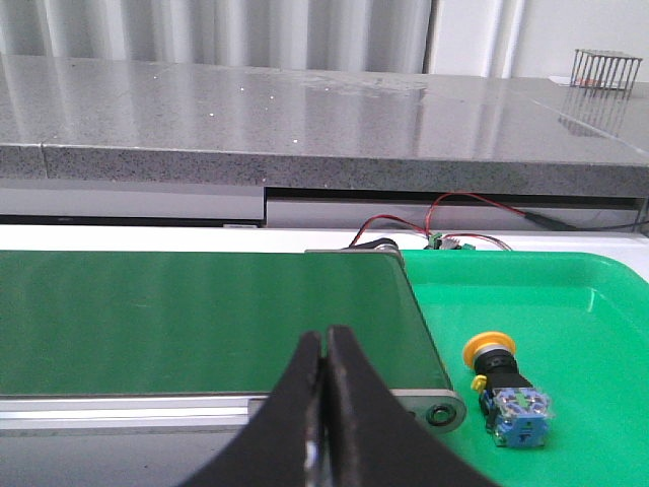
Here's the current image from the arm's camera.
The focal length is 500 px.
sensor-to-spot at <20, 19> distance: 39 inches
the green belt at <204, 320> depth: 12 inches
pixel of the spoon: can't see any spoon
